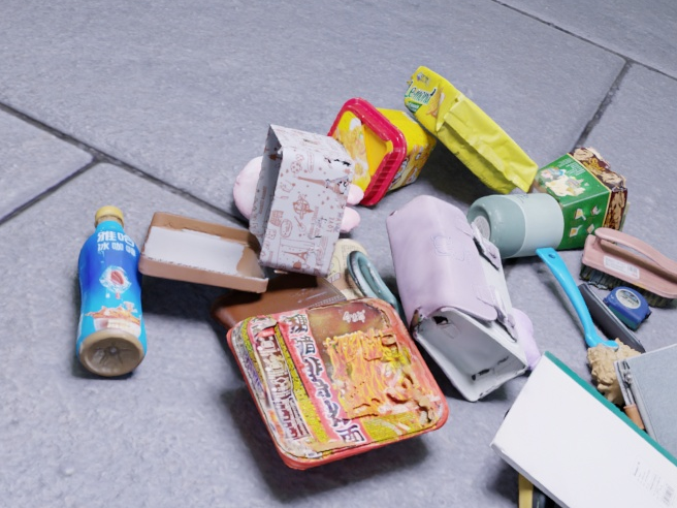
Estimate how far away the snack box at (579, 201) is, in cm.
130.6
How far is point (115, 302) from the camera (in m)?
0.94
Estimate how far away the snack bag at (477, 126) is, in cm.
131.4
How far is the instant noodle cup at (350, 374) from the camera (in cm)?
92.1
